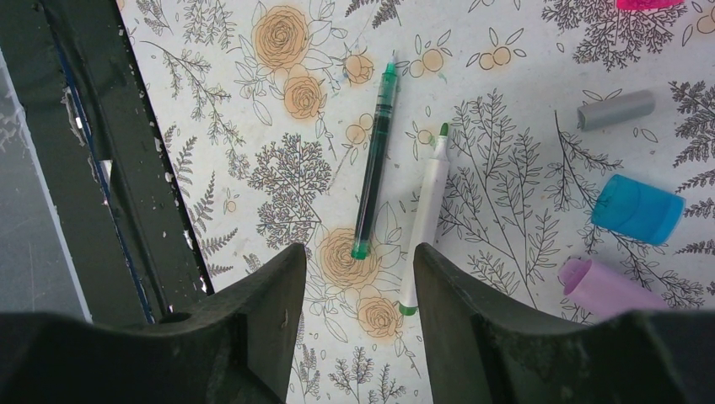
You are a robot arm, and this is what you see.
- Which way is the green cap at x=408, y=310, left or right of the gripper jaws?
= right
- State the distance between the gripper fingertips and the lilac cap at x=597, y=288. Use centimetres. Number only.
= 12.1
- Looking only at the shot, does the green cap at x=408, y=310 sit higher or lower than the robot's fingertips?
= lower
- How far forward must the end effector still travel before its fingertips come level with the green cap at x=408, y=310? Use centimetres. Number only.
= 0.8
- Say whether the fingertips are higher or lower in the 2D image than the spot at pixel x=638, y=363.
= higher
